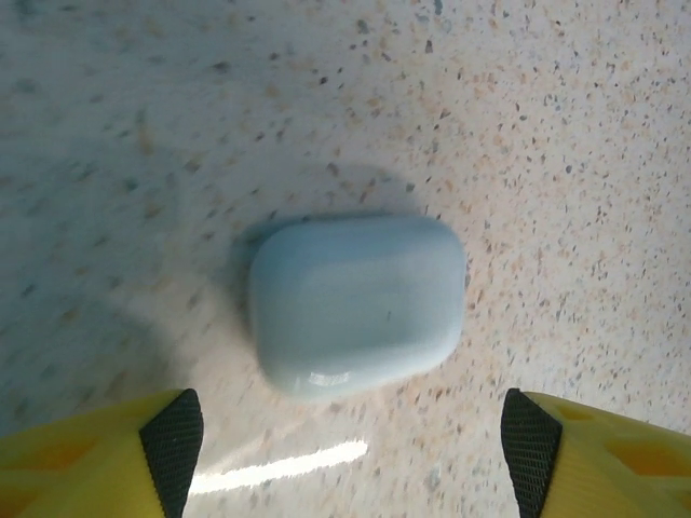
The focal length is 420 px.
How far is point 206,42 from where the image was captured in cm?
9.3

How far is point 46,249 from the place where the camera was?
8.5cm

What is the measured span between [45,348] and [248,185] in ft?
0.183

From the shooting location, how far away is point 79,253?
3.44 inches

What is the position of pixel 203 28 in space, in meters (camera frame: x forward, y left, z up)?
(0.092, 0.031, 0.051)

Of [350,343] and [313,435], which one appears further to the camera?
[313,435]

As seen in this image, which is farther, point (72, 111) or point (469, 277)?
point (469, 277)

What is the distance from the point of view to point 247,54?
0.097 m

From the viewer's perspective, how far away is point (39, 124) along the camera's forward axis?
0.081 meters

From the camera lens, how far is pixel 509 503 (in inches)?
6.75

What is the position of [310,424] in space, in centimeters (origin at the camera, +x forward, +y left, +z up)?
(12.1, 1.0, -4.8)

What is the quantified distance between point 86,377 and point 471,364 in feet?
0.383

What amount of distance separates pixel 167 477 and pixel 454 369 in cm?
9.7

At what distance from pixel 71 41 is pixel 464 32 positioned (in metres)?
0.103

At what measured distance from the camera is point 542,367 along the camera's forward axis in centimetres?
16.9

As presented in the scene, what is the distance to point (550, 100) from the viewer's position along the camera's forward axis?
14.7 cm

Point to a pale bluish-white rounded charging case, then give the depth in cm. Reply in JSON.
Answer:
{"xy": [356, 305], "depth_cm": 9.9}

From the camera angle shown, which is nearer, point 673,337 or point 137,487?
point 137,487
